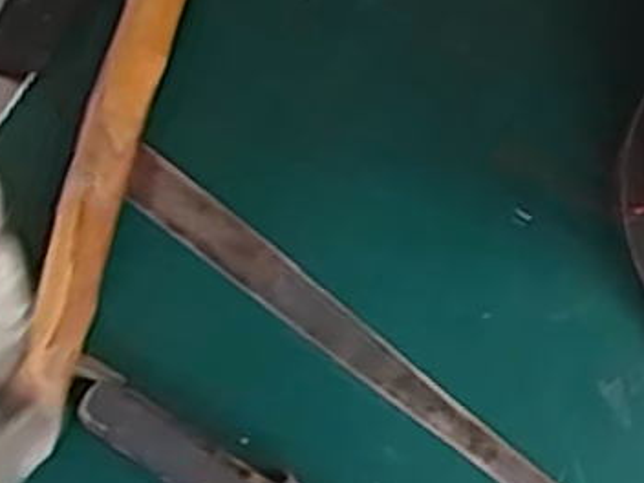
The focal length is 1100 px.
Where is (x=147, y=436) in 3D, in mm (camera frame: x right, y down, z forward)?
(-63, 75, 438)

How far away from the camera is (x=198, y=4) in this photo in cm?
52.2

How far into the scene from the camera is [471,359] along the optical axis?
0.45 meters

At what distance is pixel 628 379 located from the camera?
1.408 feet

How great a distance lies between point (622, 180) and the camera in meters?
0.45

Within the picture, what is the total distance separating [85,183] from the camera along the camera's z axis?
0.47m

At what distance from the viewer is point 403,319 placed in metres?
0.45

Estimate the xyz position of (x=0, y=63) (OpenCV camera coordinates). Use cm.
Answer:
(-13.0, -7.4, 51.4)

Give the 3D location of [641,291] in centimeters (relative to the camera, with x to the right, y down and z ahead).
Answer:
(13.2, 2.1, 43.9)

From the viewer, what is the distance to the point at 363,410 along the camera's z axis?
0.45 metres

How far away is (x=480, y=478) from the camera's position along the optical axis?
433 mm

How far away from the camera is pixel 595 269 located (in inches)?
17.73

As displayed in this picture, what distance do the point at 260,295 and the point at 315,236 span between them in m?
0.03
